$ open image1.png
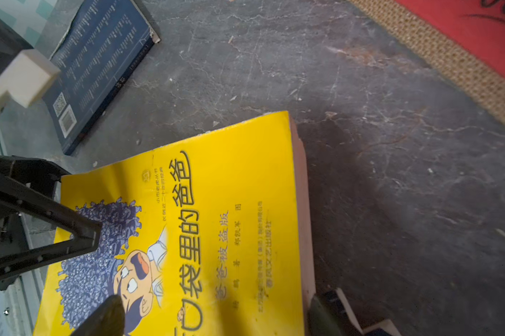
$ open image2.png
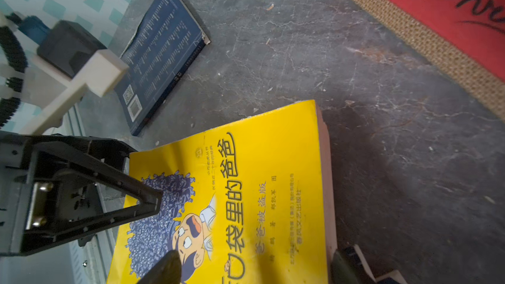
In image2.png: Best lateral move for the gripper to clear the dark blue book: right.
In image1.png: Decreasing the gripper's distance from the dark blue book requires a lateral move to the left.
